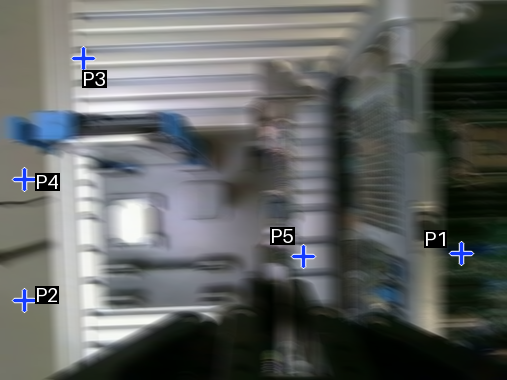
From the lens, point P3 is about 373 mm away.
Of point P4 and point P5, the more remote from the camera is point P4.
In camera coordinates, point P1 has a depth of 358 mm.
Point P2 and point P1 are 1485 mm apart.
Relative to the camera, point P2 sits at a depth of 1226 mm.
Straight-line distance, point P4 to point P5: 1303 mm.
